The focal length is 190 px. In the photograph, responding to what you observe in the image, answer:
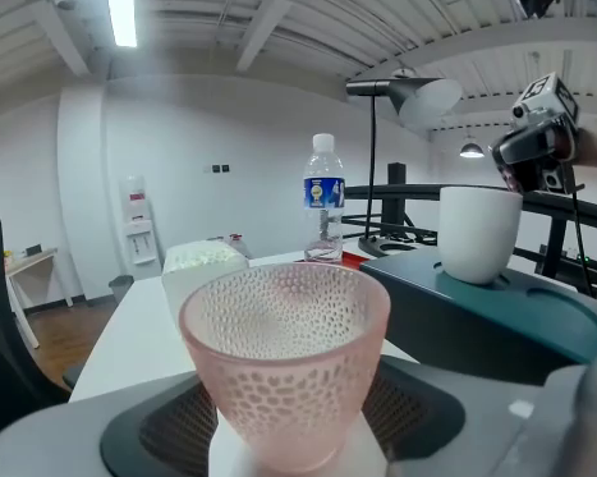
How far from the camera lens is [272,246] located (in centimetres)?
276.6

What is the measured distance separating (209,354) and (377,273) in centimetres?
16.9

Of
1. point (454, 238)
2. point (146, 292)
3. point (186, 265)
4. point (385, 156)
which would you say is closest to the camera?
point (454, 238)

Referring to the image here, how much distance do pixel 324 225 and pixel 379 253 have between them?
225 millimetres

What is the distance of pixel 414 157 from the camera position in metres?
3.981

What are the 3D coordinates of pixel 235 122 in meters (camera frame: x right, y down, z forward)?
(-0.782, -1.540, 2.301)

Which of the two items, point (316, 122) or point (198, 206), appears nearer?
point (198, 206)

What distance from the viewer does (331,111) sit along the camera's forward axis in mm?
2921

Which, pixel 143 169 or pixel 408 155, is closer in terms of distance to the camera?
pixel 143 169

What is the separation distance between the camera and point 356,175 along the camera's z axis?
10.772 feet

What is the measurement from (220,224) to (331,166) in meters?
2.348

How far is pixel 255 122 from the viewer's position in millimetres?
2415

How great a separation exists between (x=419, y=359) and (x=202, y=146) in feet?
8.861

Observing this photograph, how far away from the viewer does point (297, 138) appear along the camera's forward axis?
2722 mm

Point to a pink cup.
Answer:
[285, 354]

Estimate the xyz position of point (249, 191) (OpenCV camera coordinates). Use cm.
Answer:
(-63.5, -63.9, 251.3)

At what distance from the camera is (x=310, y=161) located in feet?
0.958

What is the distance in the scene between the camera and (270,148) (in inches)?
100.90
